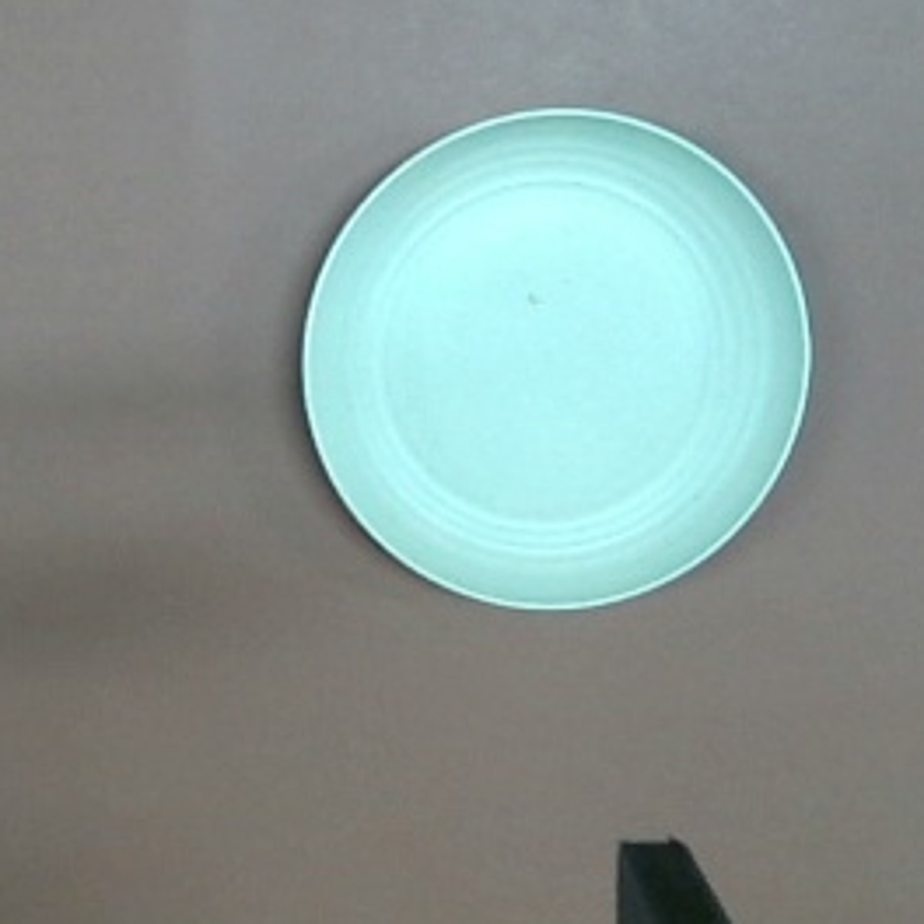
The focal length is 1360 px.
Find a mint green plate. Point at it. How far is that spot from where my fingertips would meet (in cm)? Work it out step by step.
Where the fingertips would meet: pixel (220, 869), depth ≈ 16.4 cm
Mint green plate: pixel (554, 344), depth ≈ 61.2 cm
Forward = object depth - fingertip depth = 61.2 - 16.4 = 44.8 cm
Right of the fingertips ≈ 12.1 cm
Down from the fingertips ≈ -7.4 cm
Straight-line distance = √(forward² + right² + down²) = √(44.8² + 12.1² + (-7.4)²) = 47.0 cm
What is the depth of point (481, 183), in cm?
60.1
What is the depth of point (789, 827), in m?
0.648
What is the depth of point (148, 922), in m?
0.665
